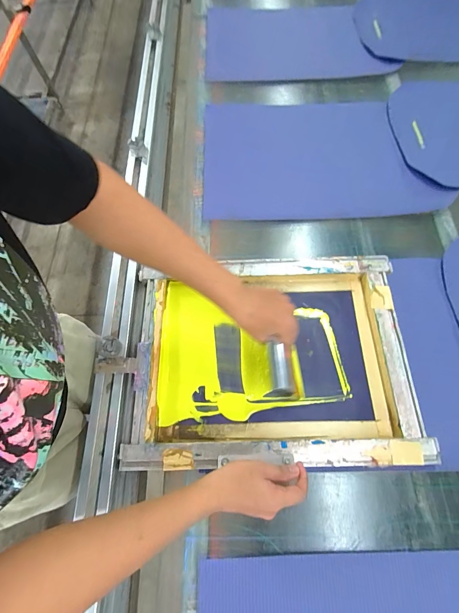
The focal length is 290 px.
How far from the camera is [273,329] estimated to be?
42.4 centimetres

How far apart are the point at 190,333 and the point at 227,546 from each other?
0.347m

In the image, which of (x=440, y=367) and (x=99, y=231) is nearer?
(x=99, y=231)

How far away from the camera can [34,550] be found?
0.919 feet

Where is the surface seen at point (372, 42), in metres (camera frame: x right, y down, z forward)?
(0.538, -0.992, 1.102)

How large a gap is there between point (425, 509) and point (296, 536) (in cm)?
20.5

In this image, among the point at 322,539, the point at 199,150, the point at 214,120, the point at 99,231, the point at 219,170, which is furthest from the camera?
the point at 219,170

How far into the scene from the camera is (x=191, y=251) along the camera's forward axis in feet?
1.234

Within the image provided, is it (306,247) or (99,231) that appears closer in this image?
(99,231)

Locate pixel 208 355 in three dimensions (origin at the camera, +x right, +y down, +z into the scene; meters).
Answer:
(-0.040, 0.093, 0.558)

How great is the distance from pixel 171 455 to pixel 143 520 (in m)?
0.143

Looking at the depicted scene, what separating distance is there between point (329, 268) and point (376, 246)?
14.2cm

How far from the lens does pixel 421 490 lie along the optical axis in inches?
18.30

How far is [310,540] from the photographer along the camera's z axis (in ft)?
1.470

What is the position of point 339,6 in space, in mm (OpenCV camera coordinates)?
(380, -1036, 1011)

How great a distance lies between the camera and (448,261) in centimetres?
60.7

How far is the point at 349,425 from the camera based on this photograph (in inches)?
19.60

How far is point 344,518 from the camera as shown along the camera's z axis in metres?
0.455

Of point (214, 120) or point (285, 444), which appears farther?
point (214, 120)

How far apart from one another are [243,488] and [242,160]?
0.890 metres

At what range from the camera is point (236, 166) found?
946 mm

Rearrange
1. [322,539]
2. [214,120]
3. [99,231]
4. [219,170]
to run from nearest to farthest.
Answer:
[99,231], [322,539], [214,120], [219,170]

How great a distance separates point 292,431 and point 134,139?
76.5cm
